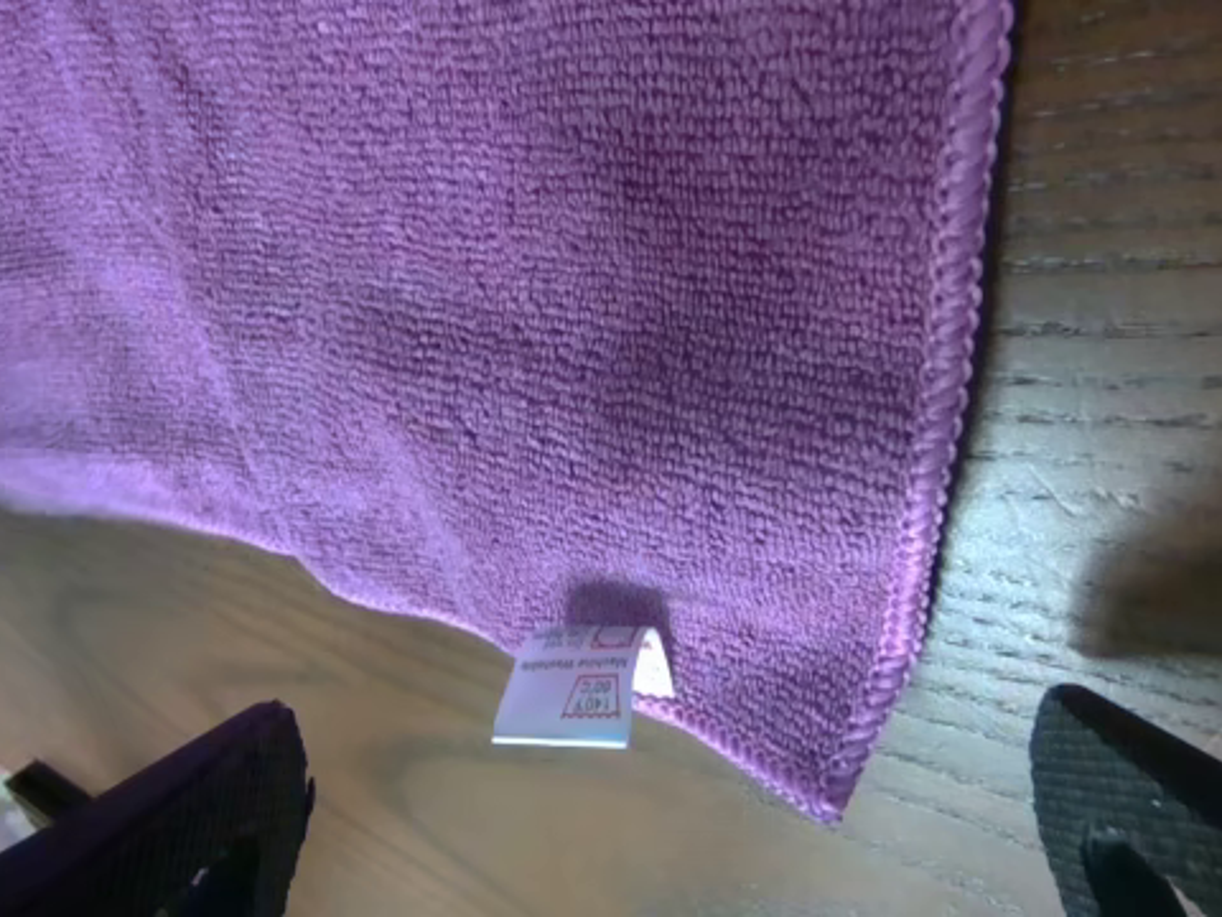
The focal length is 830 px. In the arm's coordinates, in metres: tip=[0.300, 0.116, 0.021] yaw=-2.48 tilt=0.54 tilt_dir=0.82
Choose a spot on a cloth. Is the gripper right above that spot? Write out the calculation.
Cloth: pixel (456, 294)
Where the gripper would land: (764, 604)
Offset right in the image ≈ -0.056 m
Offset up in the image ≈ 0.036 m
Image right, in the arm's axes = (cos(yaw), sin(yaw)) = (cos(-2.48), sin(-2.48)) = (-0.789, -0.614)
Image up, in the arm's axes = (-sin(yaw), cos(yaw)) = (0.614, -0.789)
Move = offset right × image right + offset up × image up = -0.056 × (-0.789, -0.614) + 0.036 × (0.614, -0.789) = (0.066, 0.006) m
Goal = tip + move = (0.300, 0.116) + (0.066, 0.006) = (0.366, 0.122) m
Length of the move = √(0.066² + 0.006²) = 0.066 m
Lined up (within 0.02 m)? 0.066 ≥ 0.02, so no
